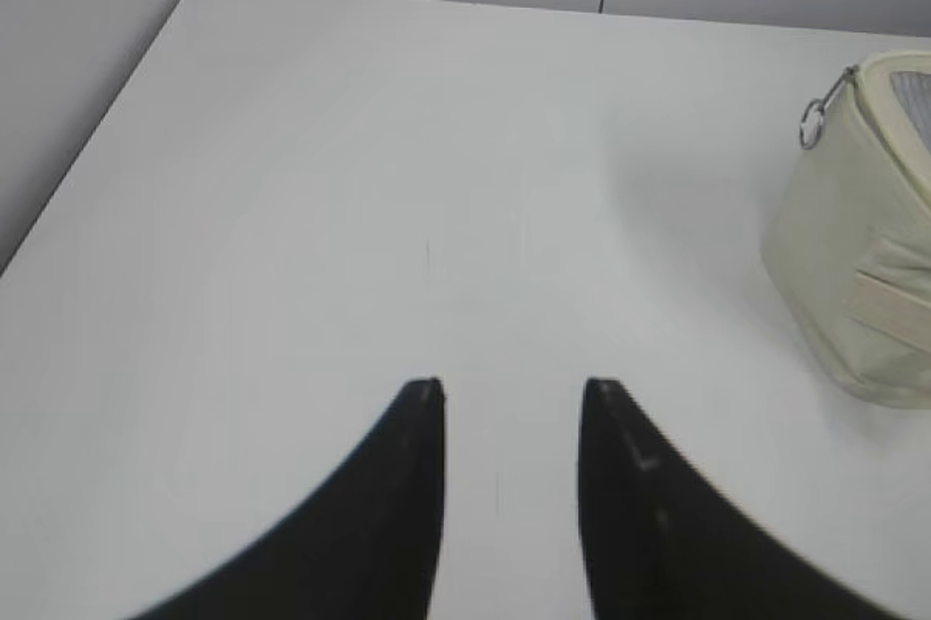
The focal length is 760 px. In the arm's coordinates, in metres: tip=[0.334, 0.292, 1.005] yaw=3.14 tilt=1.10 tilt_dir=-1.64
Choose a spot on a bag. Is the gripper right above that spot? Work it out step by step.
Bag: at (882, 266)
Spot straight below the gripper: below the image
Offset right in the image ≈ 0.180 m
Offset up in the image ≈ 0.154 m
Image right, in the arm's axes = (cos(yaw), sin(yaw)) = (cos(3.14), sin(3.14)) = (-1.000, 0.002)
Image up, in the arm's axes = (-sin(yaw), cos(yaw)) = (-0.002, -1.000)
Move = offset right × image right + offset up × image up = 0.180 × (-1.000, 0.002) + 0.154 × (-0.002, -1.000) = (-0.180, -0.154) m
New position = tip + move = (0.334, 0.292) + (-0.180, -0.154) = (0.154, 0.138) m
Distance to move = √((-0.180)² + (-0.154)²) = 0.237 m
Lined up (within 0.02 m)? 0.237 ≥ 0.02, so no
